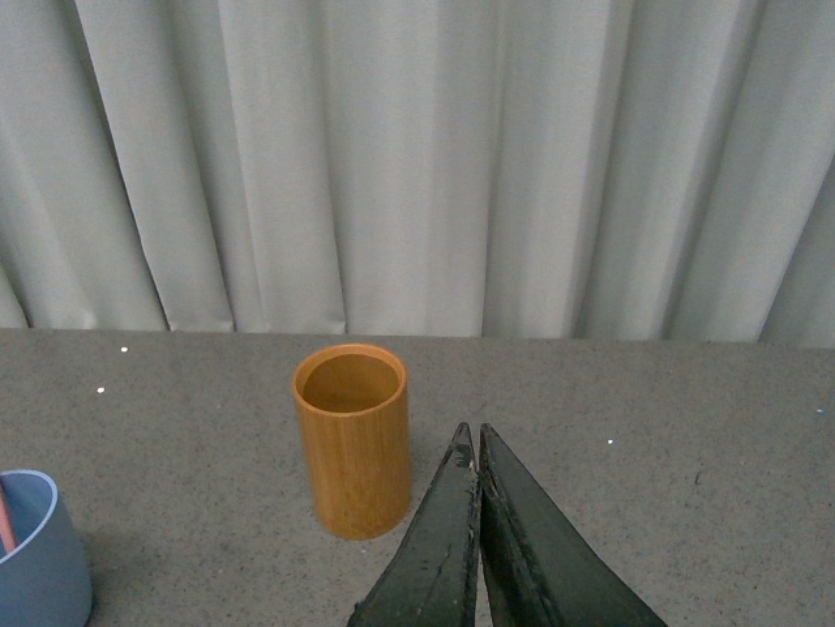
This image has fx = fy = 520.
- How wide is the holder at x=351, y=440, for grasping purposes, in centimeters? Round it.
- Something like 8 cm.
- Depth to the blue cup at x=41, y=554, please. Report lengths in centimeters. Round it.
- 29 cm from the camera.
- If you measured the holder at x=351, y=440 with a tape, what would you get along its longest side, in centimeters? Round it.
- It's about 15 cm long.
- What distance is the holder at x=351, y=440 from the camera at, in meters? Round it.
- 0.34 m.
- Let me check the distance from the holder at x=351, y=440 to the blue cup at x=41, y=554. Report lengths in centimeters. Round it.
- About 19 cm, straight-line.
